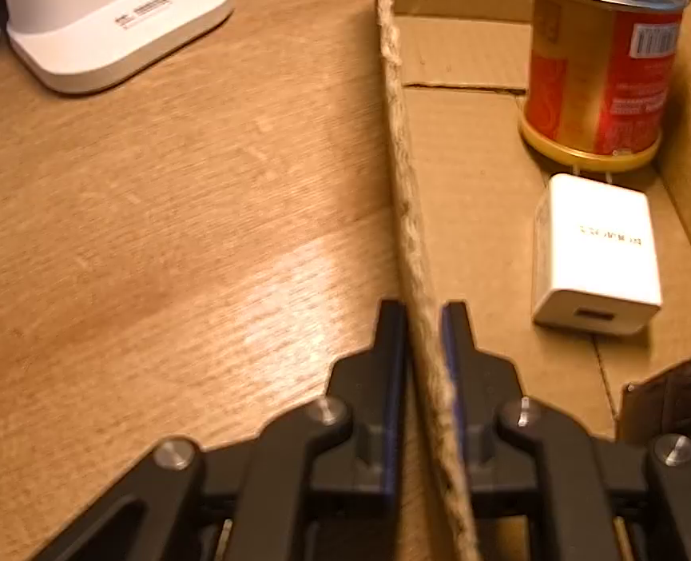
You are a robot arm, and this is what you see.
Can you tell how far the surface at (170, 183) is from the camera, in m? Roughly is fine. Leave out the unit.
0.15
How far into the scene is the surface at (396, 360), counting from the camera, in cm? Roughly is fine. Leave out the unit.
10
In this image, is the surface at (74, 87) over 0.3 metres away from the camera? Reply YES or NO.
NO
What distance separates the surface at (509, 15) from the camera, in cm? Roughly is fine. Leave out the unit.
21
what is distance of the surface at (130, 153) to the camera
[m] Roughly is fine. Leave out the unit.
0.16
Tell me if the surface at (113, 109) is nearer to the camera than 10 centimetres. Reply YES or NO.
NO
